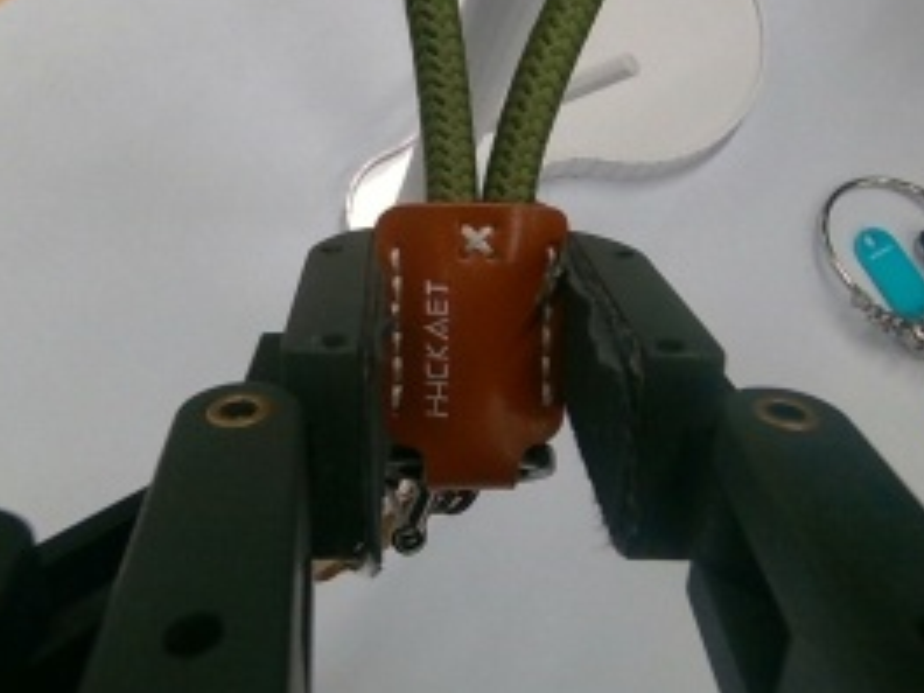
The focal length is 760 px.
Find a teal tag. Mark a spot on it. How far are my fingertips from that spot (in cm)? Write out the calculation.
Where the fingertips would meet: at (457, 275), depth ≈ 10.8 cm
Teal tag: at (883, 260), depth ≈ 35.3 cm
Forward = object depth - fingertip depth = 35.3 - 10.8 = 24.5 cm
Right of the fingertips ≈ 21.0 cm
Down from the fingertips ≈ -1.8 cm
Straight-line distance = √(forward² + right² + down²) = √(24.5² + 21.0² + (-1.8)²) = 32.3 cm
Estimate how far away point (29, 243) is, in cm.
28.8
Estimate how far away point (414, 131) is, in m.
0.33
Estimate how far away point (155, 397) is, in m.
0.28
